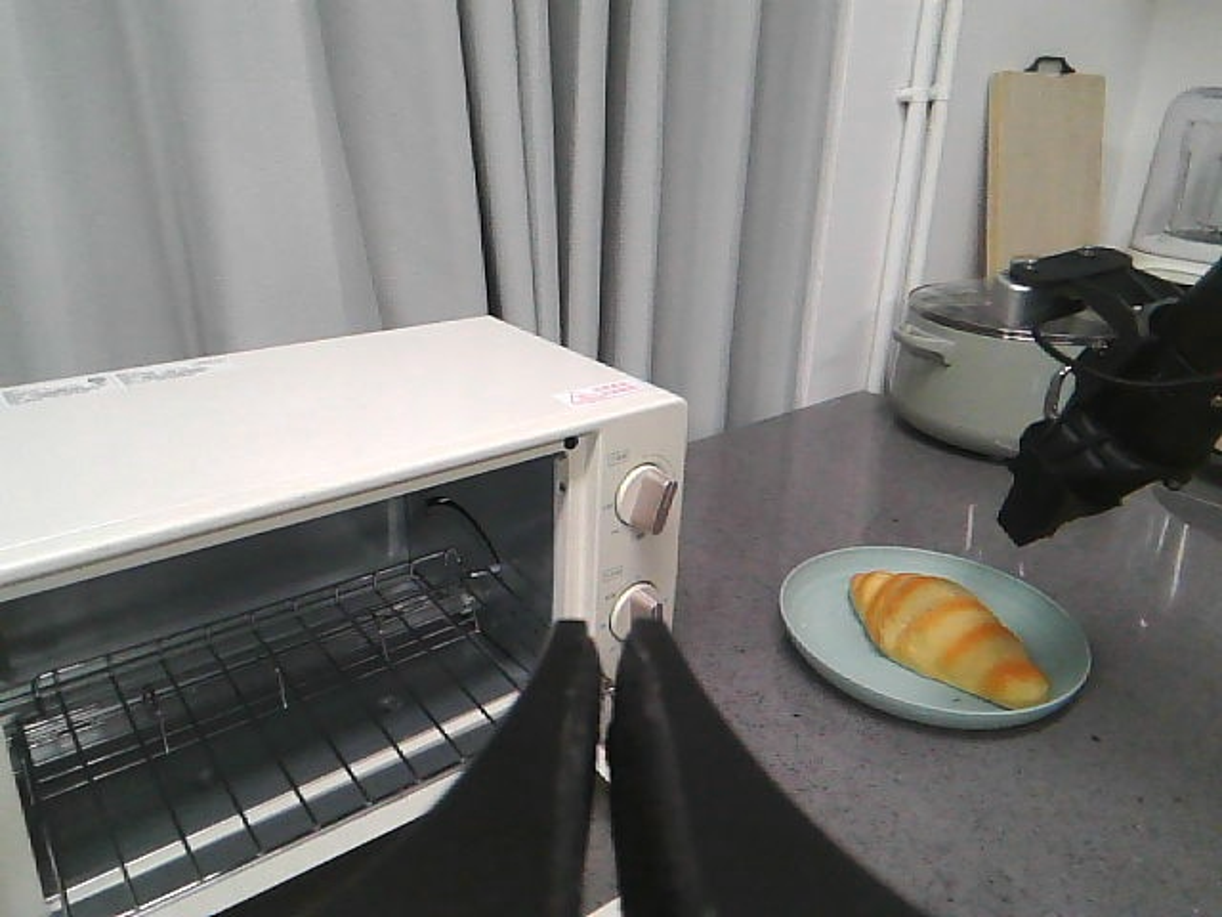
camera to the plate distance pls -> approx. 646 millimetres
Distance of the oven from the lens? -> approx. 581 millimetres
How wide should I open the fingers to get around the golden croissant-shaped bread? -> approx. 60 millimetres
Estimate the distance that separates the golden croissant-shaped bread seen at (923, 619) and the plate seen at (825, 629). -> approx. 66 millimetres
